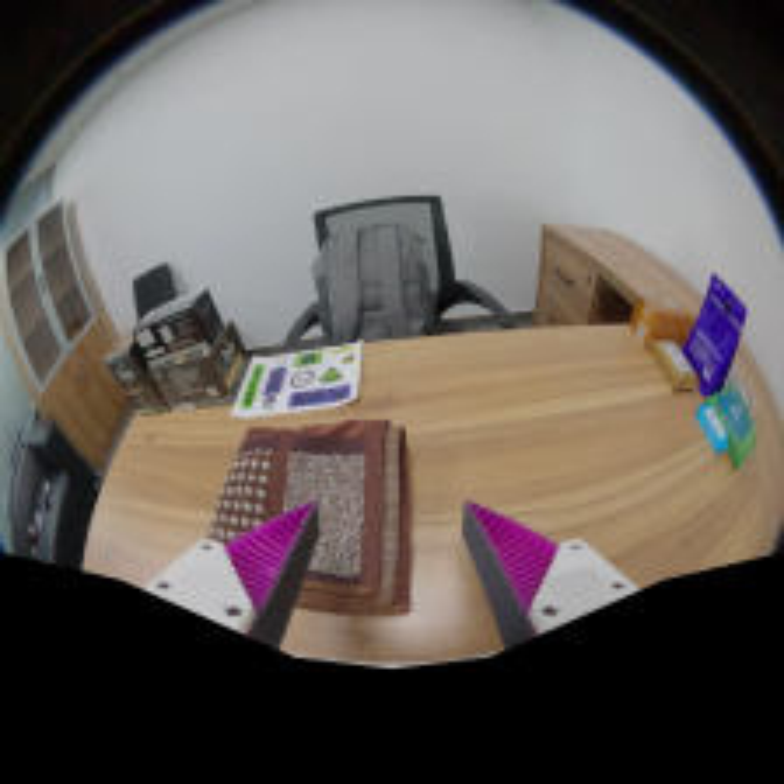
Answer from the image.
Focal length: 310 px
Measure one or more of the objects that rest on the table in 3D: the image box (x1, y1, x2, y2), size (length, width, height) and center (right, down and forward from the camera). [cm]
brown folded cloth: [298, 427, 410, 616], [18.7, 8.2, 4.3], [-0.4, 12.3, 24.2] cm
brown folded cloth: [206, 420, 388, 595], [15.8, 15.6, 5.6], [-8.2, 10.6, 26.4] cm

